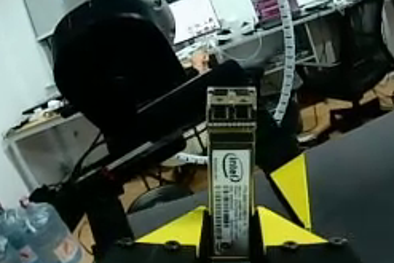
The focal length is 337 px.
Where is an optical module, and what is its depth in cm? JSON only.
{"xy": [230, 149], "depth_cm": 11.3}
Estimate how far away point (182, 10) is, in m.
2.677
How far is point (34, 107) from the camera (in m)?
2.635
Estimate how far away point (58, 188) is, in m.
2.220
